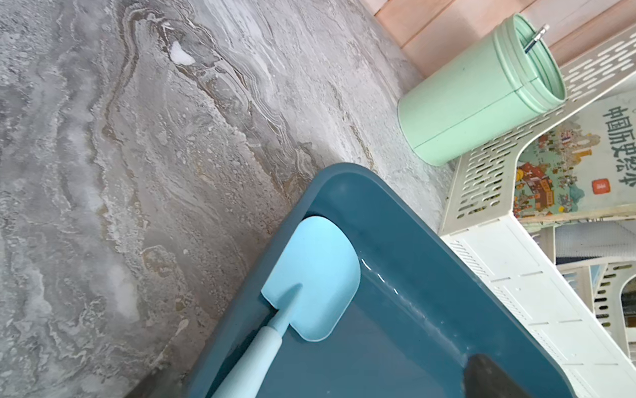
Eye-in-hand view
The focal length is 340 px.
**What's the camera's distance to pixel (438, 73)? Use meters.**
0.394

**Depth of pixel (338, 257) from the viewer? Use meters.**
0.284

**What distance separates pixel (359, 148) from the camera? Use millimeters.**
369

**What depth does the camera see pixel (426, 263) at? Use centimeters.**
29.9

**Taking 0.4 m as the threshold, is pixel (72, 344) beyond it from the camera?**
no

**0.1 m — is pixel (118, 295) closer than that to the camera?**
no

